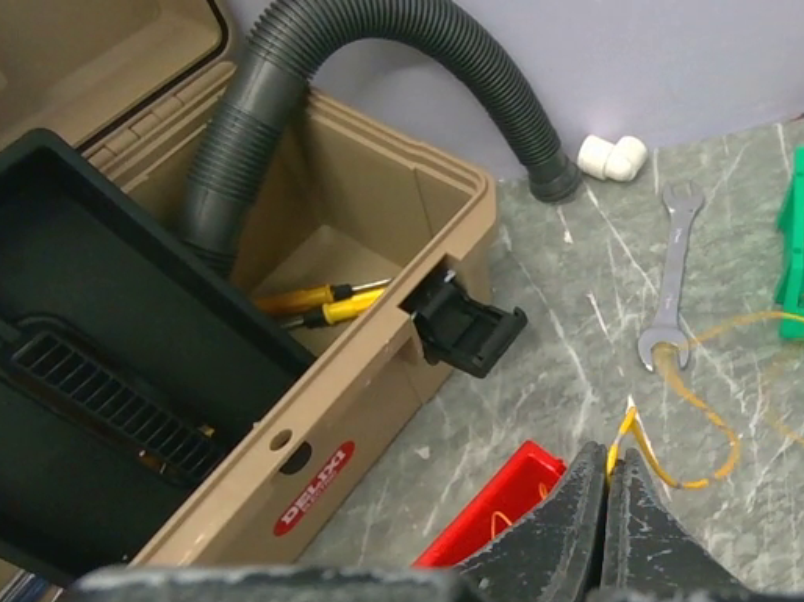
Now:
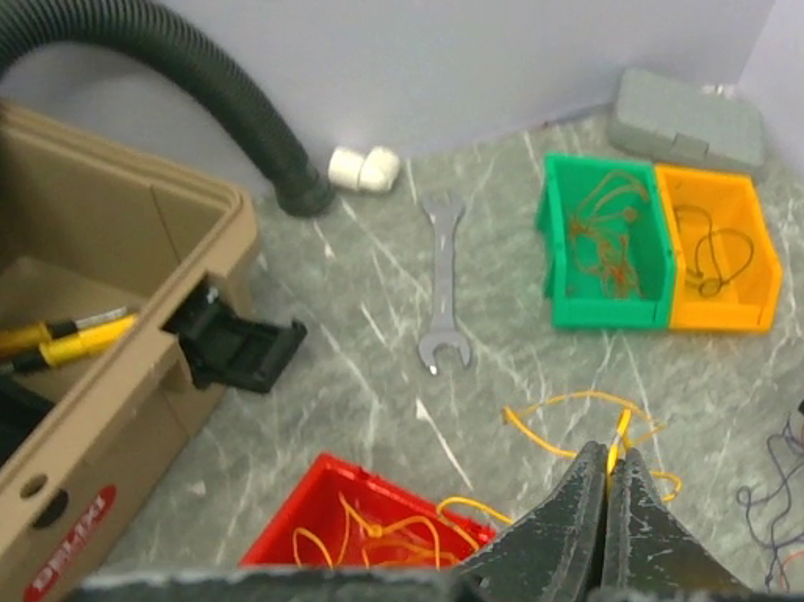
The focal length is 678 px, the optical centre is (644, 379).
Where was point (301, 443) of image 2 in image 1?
[515, 423]
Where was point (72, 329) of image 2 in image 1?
[349, 293]
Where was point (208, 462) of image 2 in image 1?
[435, 429]
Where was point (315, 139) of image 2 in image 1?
[569, 126]
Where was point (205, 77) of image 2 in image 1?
[477, 66]
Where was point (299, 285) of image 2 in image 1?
[536, 268]
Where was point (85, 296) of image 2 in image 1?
[364, 264]
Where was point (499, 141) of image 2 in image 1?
[750, 132]
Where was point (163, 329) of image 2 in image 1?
[400, 307]
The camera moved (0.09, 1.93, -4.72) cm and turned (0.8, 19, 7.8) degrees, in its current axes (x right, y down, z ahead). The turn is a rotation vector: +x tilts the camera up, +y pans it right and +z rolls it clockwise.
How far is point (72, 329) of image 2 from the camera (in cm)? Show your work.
Match in image 1: (349, 293)
Lens distortion: too large to triangulate
Depth by eye ≈ 52.8 cm
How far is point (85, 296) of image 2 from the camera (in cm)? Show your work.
Match in image 1: (364, 264)
Lens distortion: too large to triangulate
Depth by eye ≈ 55.0 cm
